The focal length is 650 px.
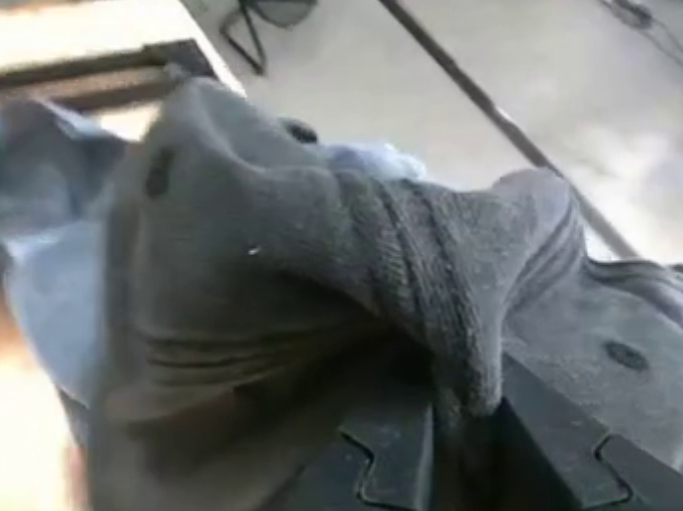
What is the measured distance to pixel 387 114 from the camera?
7.019ft

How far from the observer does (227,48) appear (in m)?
2.190

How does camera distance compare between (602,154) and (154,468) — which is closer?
(154,468)

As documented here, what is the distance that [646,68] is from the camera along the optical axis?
2.662m

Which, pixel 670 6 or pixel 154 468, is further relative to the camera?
pixel 670 6

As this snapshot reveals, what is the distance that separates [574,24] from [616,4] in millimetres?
378

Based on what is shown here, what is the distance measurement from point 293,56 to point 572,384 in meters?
2.249

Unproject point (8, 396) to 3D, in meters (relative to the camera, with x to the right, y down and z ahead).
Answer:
(-0.243, 0.104, 0.492)

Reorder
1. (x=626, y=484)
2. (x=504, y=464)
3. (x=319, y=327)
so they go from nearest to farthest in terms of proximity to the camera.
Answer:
1. (x=626, y=484)
2. (x=504, y=464)
3. (x=319, y=327)

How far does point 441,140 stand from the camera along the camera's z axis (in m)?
2.109

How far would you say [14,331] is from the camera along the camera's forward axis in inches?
20.71

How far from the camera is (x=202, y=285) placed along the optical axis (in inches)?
4.90

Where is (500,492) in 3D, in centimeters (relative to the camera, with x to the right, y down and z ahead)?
(2.1, 3.1, 8.2)

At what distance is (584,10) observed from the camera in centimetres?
285.5

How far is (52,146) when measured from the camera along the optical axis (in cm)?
61.6

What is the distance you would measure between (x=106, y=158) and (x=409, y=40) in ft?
6.660

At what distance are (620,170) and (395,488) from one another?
2.369 metres

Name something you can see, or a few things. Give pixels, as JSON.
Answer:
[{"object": "knit hat", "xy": [437, 313]}]
